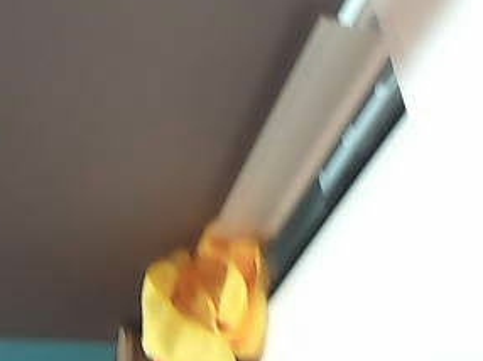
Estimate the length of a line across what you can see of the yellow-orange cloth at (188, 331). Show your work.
Actual size ≈ 14.0 cm
Endpoints: (144, 331), (264, 331)
Size in pixels = 264 - 144 = 120 px
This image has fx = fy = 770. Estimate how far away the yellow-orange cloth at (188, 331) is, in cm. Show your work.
Depth = focal length × actual size / size in pixels = 770 × 14.0 / 120 = 89.8 cm
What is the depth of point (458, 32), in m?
0.541
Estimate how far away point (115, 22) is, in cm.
68.2
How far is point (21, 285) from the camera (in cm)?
107.1
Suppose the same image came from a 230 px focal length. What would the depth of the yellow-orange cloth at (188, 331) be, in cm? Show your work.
Depth = focal length × actual size / size in pixels = 230 × 14.0 / 120 = 26.8 cm
